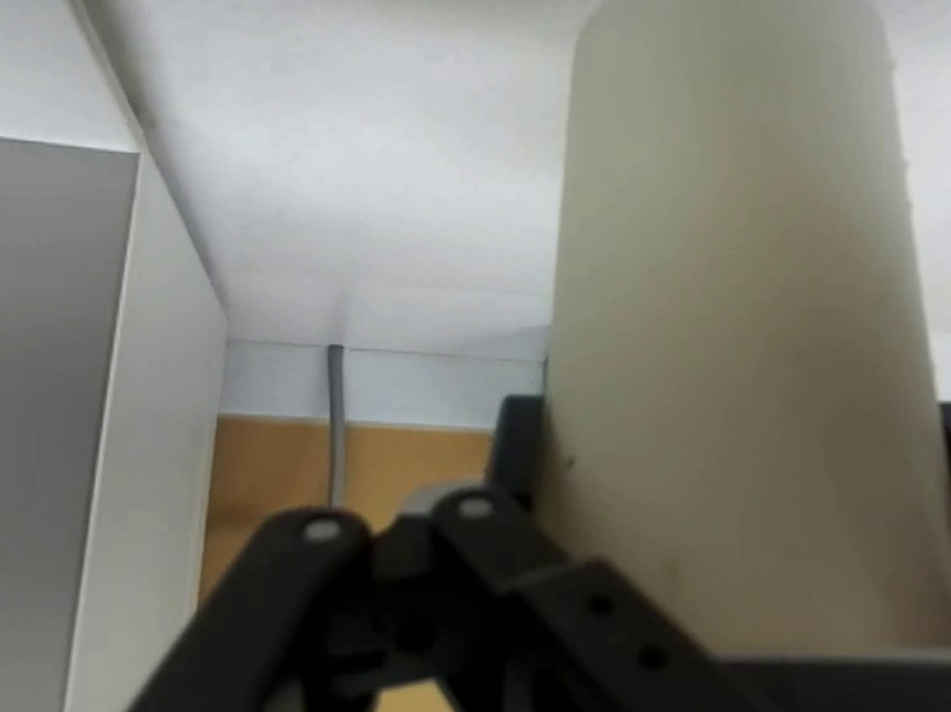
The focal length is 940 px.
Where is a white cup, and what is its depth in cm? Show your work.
Pixel: (742, 262)
Opposite edges: (551, 346), (920, 295)
Apparent size = sqrt((920 - 551)**2 + (346 - 295)**2) = 373 px
True size ~ 6.1 cm
Distance from the camera = focal length * true size / apparent size = 940 * 6.1 / 373 = 15.4 cm
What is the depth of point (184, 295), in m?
0.393
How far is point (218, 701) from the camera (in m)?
0.086
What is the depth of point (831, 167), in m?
0.151
